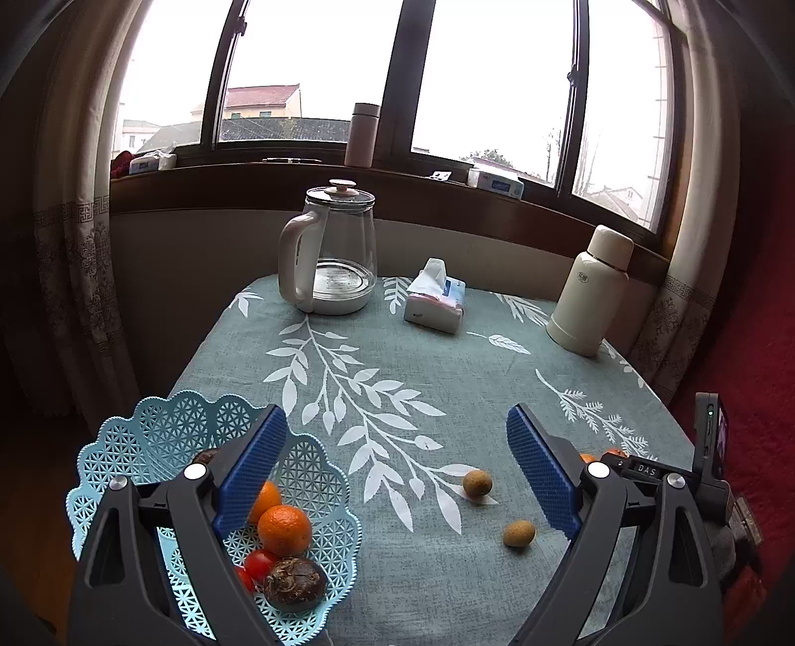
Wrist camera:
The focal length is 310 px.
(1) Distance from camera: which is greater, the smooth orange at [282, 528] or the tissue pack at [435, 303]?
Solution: The tissue pack
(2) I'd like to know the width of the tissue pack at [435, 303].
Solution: 93 millimeters
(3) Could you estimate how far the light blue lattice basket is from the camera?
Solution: 180 millimeters
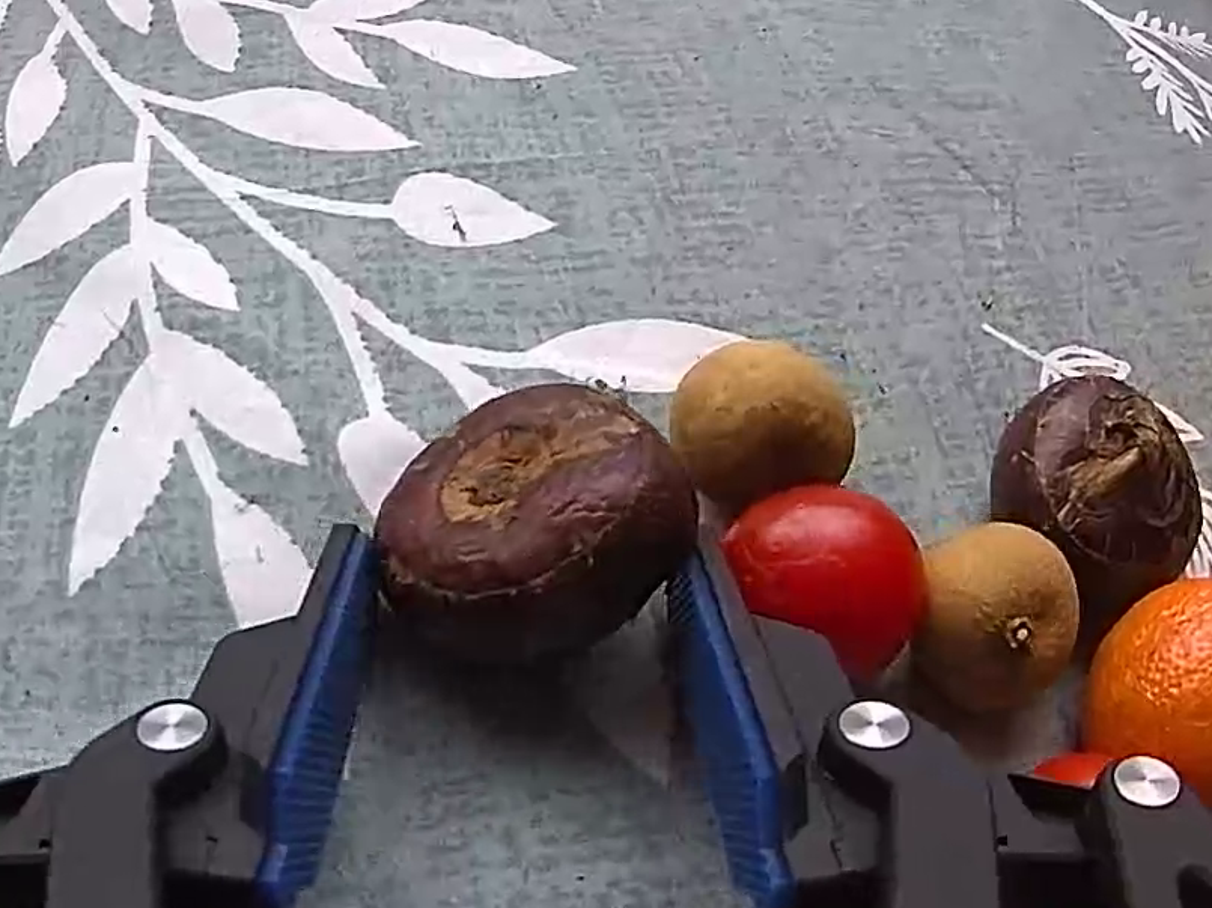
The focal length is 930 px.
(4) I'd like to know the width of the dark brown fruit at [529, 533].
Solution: 38 millimeters
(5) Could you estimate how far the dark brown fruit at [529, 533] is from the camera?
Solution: 103 millimeters
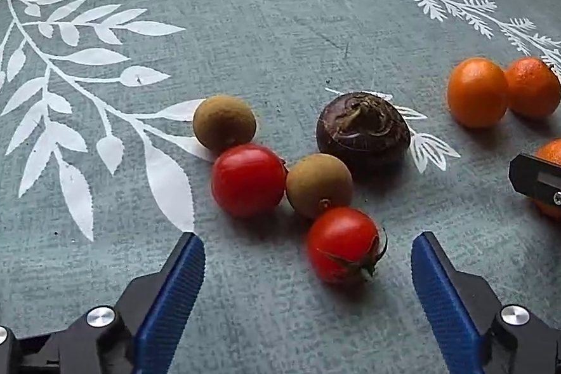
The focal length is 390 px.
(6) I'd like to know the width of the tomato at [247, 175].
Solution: 28 millimeters
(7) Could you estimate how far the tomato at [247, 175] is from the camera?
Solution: 145 millimeters
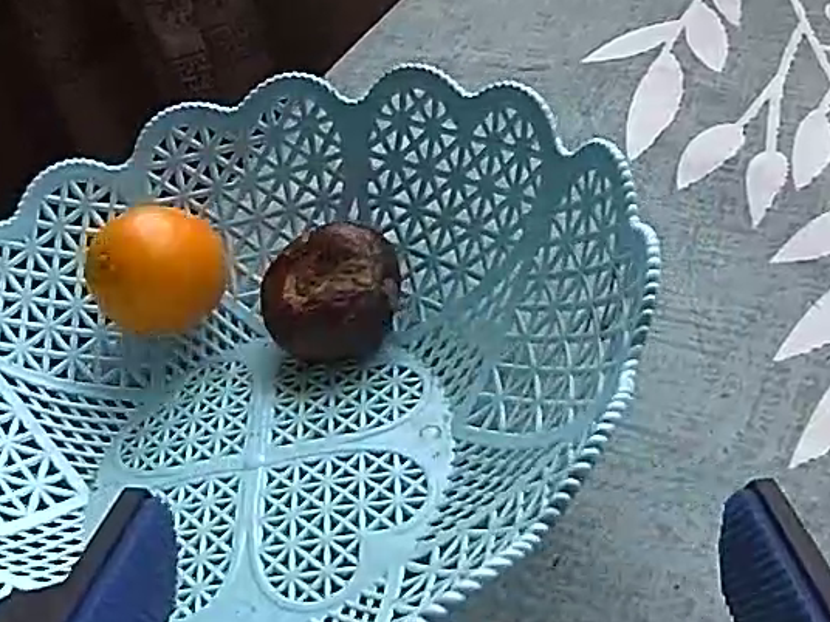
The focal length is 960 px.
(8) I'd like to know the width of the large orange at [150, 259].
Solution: 40 millimeters
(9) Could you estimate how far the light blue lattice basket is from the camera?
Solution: 228 millimeters
